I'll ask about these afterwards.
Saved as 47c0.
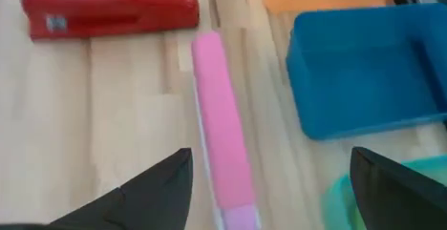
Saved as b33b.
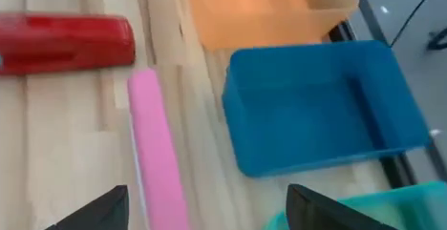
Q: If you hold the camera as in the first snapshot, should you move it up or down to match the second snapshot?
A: up
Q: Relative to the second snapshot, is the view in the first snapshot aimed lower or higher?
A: lower
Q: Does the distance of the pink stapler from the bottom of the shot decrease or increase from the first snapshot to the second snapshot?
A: decrease
